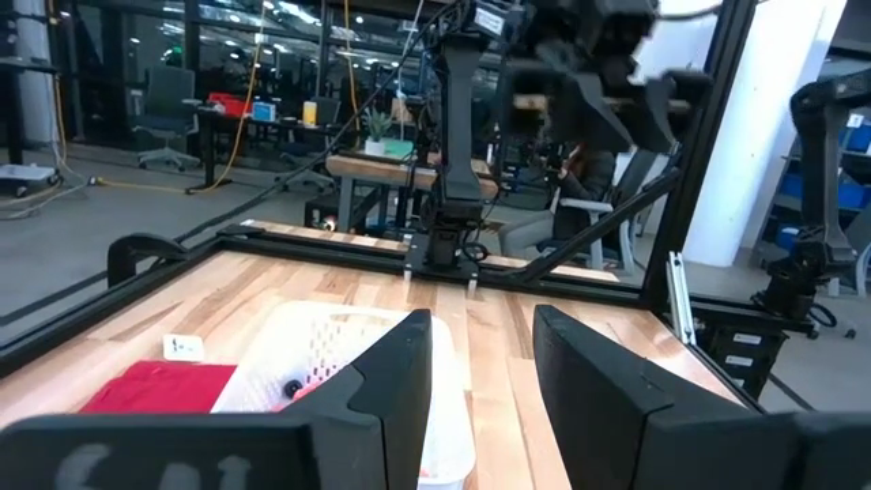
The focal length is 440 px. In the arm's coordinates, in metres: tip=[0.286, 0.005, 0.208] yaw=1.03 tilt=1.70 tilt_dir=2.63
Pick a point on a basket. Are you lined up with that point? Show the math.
Basket: at (316, 335)
Going straight down, the gripper lands: below the picture
Error right in the picture ≈ -0.109 m
Error up in the picture ≈ 0.287 m
Picture right, in the arm's axes = (cos(yaw), sin(yaw)) = (cos(1.03), sin(1.03)) = (0.515, 0.857)
Picture up, in the arm's axes = (-sin(yaw), cos(yaw)) = (-0.857, 0.515)
Move = error right × picture right + error up × picture up = -0.109 × (0.515, 0.857) + 0.287 × (-0.857, 0.515) = (-0.302, 0.054) m
New position = tip + move = (0.286, 0.005) + (-0.302, 0.054) = (-0.016, 0.059) m
Distance to move = √((-0.302)² + 0.054²) = 0.307 m
Lined up (within 0.02 m)? 0.307 ≥ 0.02, so no
